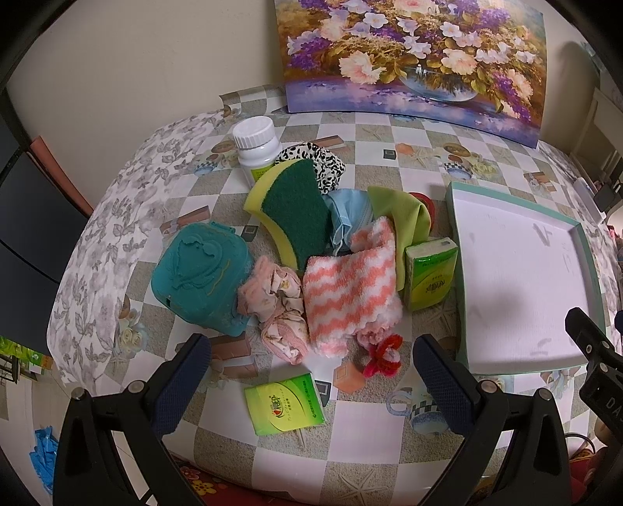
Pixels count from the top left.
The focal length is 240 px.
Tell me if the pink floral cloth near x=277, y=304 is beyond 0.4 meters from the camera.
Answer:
no
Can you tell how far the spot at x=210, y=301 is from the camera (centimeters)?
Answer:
roughly 16.4 centimeters
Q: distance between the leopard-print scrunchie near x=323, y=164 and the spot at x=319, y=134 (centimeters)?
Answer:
roughly 16.9 centimeters
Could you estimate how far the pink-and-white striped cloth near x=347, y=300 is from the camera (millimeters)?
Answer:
roughly 198 millimeters
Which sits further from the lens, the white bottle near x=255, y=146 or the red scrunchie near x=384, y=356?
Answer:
the white bottle
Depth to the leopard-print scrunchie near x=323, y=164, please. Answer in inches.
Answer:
roughly 9.9 inches
